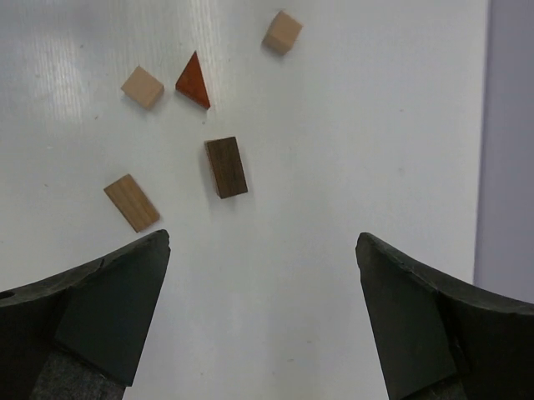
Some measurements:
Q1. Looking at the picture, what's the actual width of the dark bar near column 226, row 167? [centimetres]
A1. 3.0 cm

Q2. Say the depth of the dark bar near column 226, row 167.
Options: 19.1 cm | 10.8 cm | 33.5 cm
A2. 33.5 cm

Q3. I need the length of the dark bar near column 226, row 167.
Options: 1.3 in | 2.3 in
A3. 2.3 in

